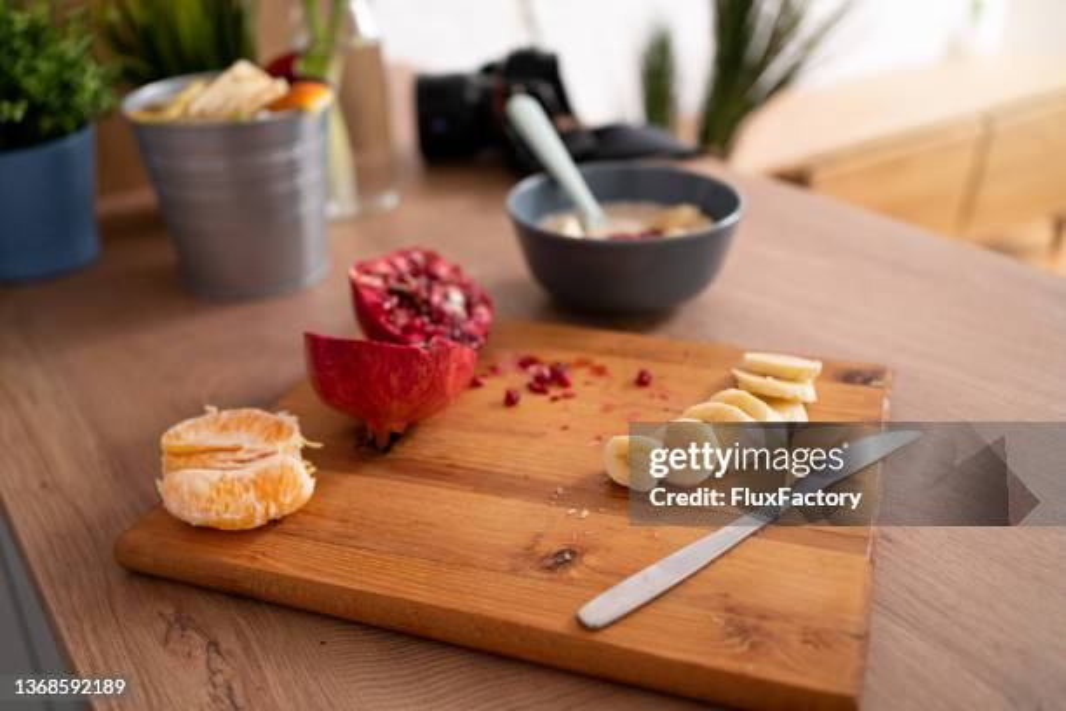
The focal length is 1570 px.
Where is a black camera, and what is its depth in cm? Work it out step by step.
Position in the image: (485, 115)
Edge pixels: (415, 98), (690, 147)
Size in pixels = √((690 - 415)² + (147 - 98)²) = 279 px
Physical size ≈ 23.3 cm
Distance = focal length × physical size / size in pixels = 1570 × 23.3 / 279 = 131.1 cm
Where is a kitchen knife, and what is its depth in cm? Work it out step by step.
Position in the image: (728, 535)
Edge pixels: (582, 622), (913, 431)
Size in pixels = √((913 - 582)² + (622 - 431)²) = 382 px
Physical size ≈ 18.5 cm
Distance = focal length × physical size / size in pixels = 1570 × 18.5 / 382 = 76.0 cm
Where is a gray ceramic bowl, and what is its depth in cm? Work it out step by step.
Position in the image: (626, 258)
Edge pixels: (521, 244), (732, 236)
Size in pixels = √((732 - 521)² + (244 - 236)²) = 211 px
Physical size ≈ 13.3 cm
Distance = focal length × physical size / size in pixels = 1570 × 13.3 / 211 = 99.0 cm
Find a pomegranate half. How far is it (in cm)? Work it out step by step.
Position in the image: (387, 379)
Edge pixels: (309, 375), (469, 384)
Size in pixels = √((469 - 309)² + (384 - 375)²) = 160 px
Physical size ≈ 8.8 cm
Distance = focal length × physical size / size in pixels = 1570 × 8.8 / 160 = 86.4 cm
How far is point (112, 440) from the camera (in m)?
0.916
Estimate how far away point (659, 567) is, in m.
0.757
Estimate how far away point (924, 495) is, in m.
0.816
